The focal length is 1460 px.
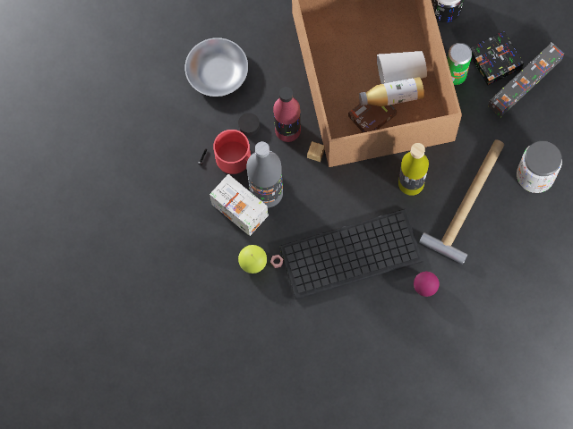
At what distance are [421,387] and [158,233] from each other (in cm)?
69.0

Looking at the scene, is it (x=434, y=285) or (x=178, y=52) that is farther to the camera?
(x=178, y=52)

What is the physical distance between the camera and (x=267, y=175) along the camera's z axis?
316.7cm

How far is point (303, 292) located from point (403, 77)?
1.810 ft

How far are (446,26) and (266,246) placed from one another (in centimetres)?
69.1

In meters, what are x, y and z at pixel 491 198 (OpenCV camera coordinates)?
(0.472, -0.036, 3.357)

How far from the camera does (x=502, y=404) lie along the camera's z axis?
3217mm

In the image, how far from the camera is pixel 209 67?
3.461 m

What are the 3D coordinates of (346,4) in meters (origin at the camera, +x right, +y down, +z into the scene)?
(0.145, -0.505, 3.504)

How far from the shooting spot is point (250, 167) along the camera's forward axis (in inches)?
125.01

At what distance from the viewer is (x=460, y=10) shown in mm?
3461

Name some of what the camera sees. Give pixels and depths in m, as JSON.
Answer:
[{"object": "bowl", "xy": [216, 67], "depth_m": 3.461}]

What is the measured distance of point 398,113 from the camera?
3.419m

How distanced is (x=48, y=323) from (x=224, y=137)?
58.3cm

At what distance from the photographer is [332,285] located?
328.9cm

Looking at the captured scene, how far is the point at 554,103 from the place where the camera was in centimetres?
342.2

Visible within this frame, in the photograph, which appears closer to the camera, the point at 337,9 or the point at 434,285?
the point at 434,285
